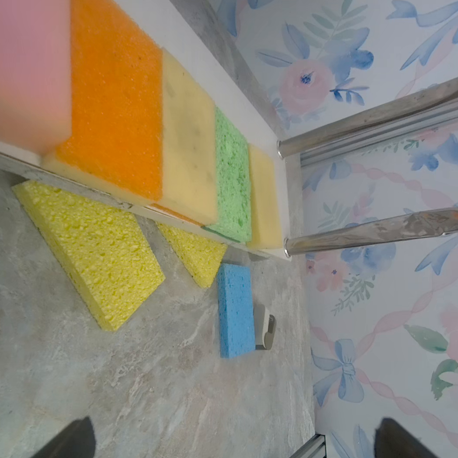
To center the gripper on the bright yellow sponge at pixel [201, 253], go left or right? Tell me briefly.
Left, that's it.

How much farther forward along the gripper's pointing direction is the blue sponge at pixel [233, 275] than the fingertips? In metres, please. Tell me briefly.
0.308 metres.

Does the TCP fall short of the mustard-yellow rectangular foam sponge at pixel [268, 238] after 0.7 metres along its heading?
No

How far apart sideways are the gripper tips and the mustard-yellow rectangular foam sponge at pixel [268, 238], and in what direction? In metres, please. Tell me briefly.
Should be 0.042 metres to the right.

